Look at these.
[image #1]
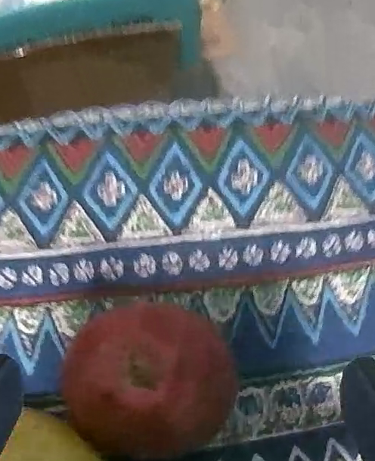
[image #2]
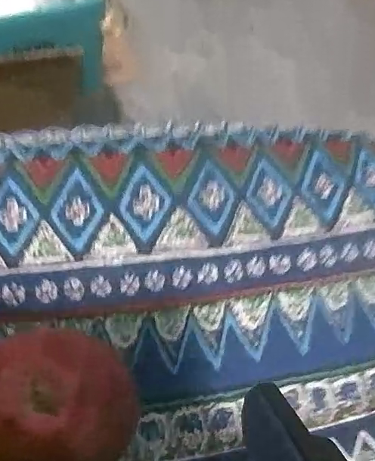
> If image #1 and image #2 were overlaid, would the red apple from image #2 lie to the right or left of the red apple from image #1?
left
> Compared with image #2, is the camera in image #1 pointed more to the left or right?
left
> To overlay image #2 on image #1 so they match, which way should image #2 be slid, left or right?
right
